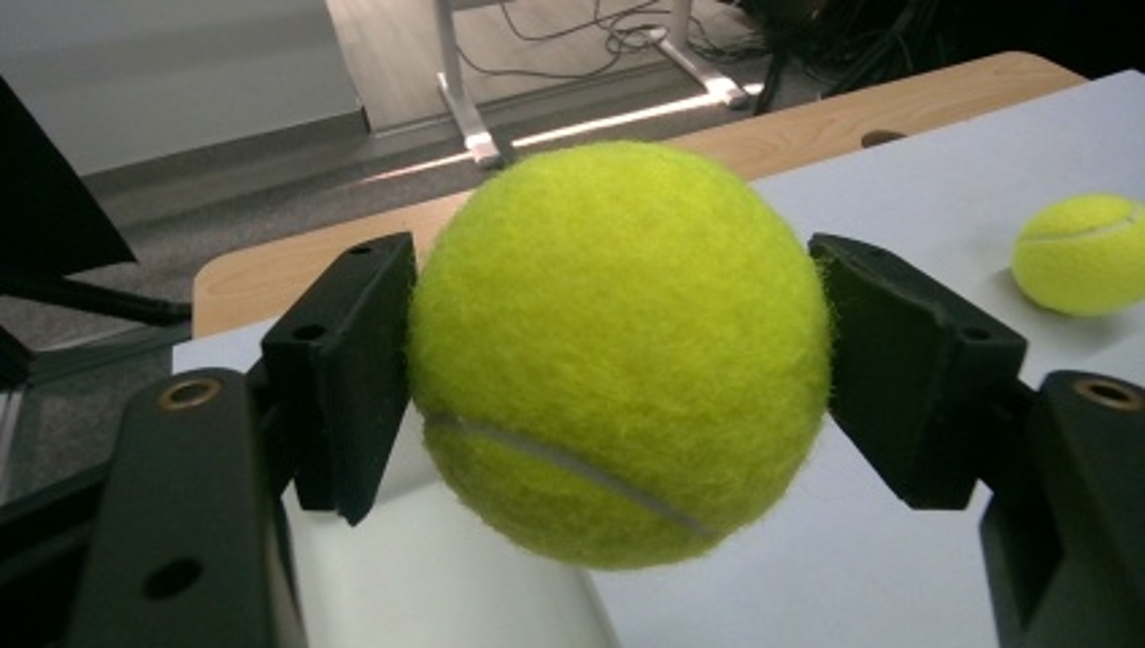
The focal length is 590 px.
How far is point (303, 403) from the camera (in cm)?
7.6
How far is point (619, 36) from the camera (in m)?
2.084
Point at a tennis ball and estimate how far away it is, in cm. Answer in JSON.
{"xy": [617, 355], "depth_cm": 7.9}
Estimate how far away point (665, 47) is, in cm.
198.1
